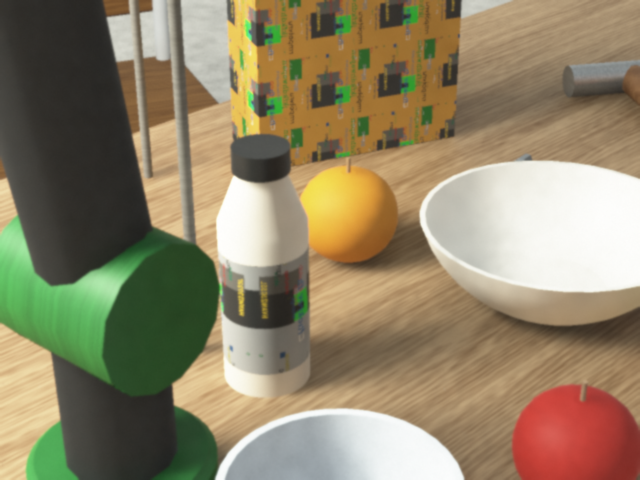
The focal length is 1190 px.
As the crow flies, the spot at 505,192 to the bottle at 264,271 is 0.234 m.
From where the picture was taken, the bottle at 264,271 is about 0.599 m away.
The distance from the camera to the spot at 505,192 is 0.774 m.
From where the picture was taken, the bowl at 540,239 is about 0.769 m away.
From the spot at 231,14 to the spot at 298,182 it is 0.133 m.
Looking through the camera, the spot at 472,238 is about 0.756 m away.
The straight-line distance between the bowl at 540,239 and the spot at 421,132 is 0.181 m.
